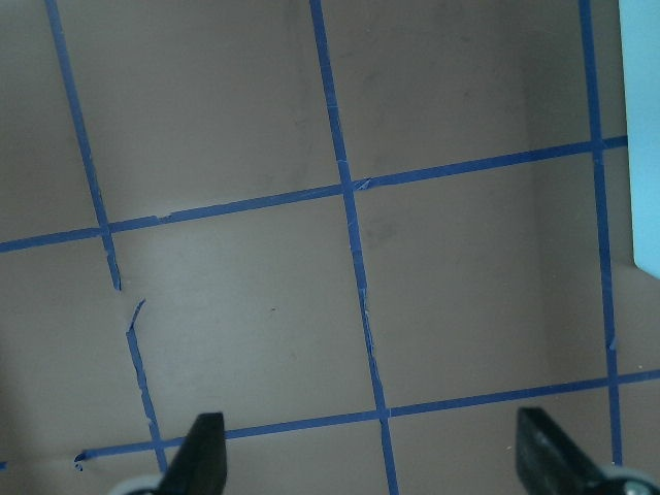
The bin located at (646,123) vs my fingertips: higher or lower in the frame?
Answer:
higher
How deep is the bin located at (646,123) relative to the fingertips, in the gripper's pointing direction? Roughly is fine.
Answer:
around 26 cm
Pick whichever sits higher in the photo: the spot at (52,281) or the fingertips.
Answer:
the spot at (52,281)
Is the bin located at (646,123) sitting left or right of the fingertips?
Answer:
right
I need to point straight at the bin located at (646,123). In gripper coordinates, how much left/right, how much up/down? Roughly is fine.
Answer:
right 26 cm, up 14 cm
